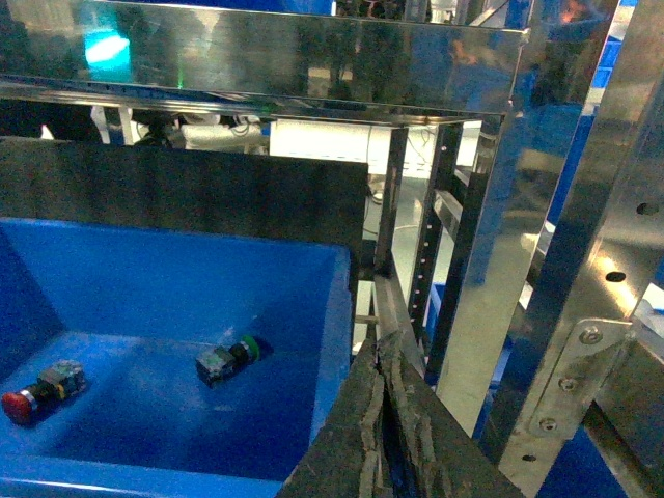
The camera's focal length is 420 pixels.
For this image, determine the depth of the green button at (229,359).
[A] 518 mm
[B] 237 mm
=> A
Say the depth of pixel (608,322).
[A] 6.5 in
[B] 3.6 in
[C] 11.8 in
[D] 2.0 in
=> C
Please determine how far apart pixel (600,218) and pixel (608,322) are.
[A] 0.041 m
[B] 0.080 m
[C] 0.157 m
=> B
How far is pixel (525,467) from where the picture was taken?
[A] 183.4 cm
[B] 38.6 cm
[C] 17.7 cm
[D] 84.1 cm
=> B
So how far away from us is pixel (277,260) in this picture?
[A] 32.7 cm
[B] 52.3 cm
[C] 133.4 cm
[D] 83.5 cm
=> B
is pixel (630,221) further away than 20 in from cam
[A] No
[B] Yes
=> A
